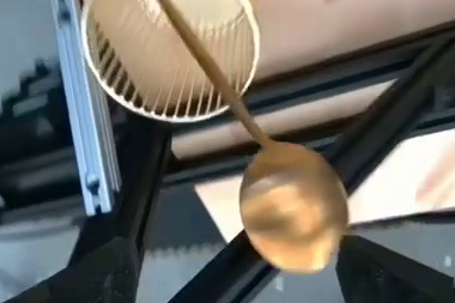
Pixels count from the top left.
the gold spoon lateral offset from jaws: Right: 0.8in.
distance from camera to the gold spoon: 5.5in.
